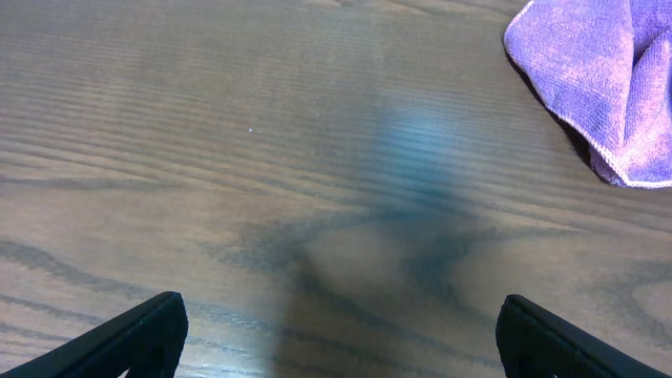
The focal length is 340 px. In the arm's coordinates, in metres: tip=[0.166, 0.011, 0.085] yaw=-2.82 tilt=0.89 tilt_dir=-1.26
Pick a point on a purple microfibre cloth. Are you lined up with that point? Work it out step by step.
Purple microfibre cloth: at (589, 47)
Going straight down, the gripper lands at: (332, 329)
Offset right in the picture ~ 0.180 m
Offset up in the picture ~ 0.186 m
Picture right, in the arm's axes = (cos(yaw), sin(yaw)) = (cos(-2.82), sin(-2.82)) = (-0.949, -0.316)
Picture up, in the arm's axes = (-sin(yaw), cos(yaw)) = (0.316, -0.949)
Move = offset right * picture right + offset up * picture up = 0.180 * (-0.949, -0.316) + 0.186 * (0.316, -0.949) = (-0.112, -0.233) m
Target = tip + move = (0.166, 0.011) + (-0.112, -0.233) = (0.054, -0.222) m
Length of the move = sqrt((-0.112)**2 + (-0.233)**2) = 0.259 m
Lined up (within 0.02 m)? 0.259 >= 0.02, so no
